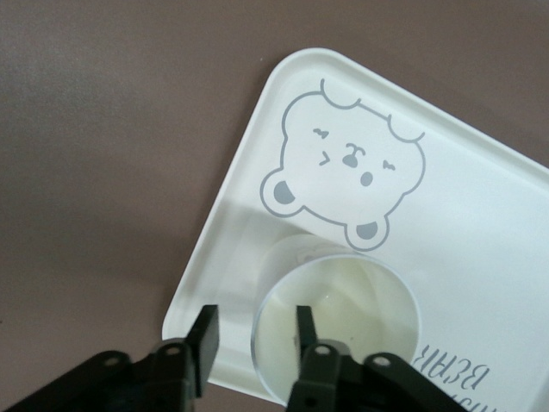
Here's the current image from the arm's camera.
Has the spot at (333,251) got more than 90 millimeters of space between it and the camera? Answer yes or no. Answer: yes
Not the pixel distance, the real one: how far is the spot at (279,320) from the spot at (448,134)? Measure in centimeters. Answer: 16.3 centimeters
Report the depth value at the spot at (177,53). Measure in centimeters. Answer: 19.6 centimeters
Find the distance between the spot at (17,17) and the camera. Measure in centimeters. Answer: 18.4 centimeters
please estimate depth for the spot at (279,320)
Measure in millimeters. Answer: 204 millimeters
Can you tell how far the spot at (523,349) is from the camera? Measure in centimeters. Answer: 25.3 centimeters
